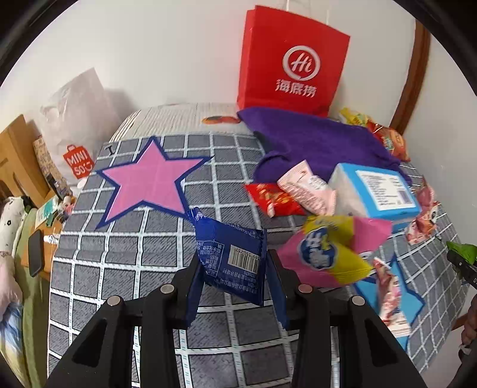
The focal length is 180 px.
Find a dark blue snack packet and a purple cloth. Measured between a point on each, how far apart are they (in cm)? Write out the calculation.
Dark blue snack packet: pixel (232, 252), depth ~ 10.1 cm
Purple cloth: pixel (292, 138), depth ~ 33.0 cm
Gap in the image plane ~ 19.7 cm
Depth gap = 33.0 - 10.1 = 22.9 cm
Straight-line distance = sqrt(gap in the image plane**2 + depth gap**2) = sqrt(19.7**2 + 22.9**2) = 30.2 cm
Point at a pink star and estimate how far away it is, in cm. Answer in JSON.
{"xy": [149, 181], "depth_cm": 22.9}
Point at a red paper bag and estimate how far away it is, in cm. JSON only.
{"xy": [294, 55], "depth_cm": 26.3}
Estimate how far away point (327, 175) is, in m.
0.229
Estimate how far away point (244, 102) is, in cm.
35.8
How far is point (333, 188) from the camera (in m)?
0.222
